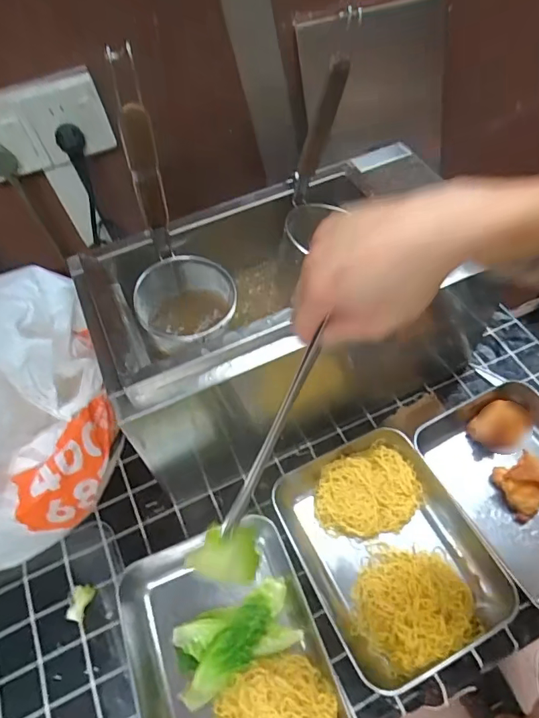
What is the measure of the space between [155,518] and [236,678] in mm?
213

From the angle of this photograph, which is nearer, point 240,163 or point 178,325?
point 178,325

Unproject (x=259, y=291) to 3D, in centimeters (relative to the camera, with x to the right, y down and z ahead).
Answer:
(-1.3, -8.7, 62.2)

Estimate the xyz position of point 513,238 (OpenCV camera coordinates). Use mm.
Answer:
(152, -75, 298)

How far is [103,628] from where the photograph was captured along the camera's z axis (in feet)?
1.863

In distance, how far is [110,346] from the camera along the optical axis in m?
0.481

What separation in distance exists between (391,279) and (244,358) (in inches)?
8.15

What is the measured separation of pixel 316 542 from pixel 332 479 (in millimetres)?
80

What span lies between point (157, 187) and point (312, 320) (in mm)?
276

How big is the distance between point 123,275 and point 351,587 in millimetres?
466

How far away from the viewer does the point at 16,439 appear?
0.568 m

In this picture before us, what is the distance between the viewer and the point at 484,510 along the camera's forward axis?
622 mm

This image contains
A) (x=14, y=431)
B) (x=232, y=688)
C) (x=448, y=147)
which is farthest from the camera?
(x=448, y=147)

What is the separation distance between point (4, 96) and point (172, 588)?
24.46 inches

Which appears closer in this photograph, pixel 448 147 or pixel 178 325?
pixel 178 325

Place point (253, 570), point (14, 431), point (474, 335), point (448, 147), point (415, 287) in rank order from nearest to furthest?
point (415, 287)
point (253, 570)
point (14, 431)
point (474, 335)
point (448, 147)

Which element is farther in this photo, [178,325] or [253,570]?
[178,325]

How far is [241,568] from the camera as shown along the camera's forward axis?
40.9cm

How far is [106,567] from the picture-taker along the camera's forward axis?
606 mm

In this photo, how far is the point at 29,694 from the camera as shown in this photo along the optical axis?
0.532 m

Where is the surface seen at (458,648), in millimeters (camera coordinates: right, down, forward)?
(198, 303, 503)

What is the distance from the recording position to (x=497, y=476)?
62.3cm

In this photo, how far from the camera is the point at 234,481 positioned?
66.1 centimetres
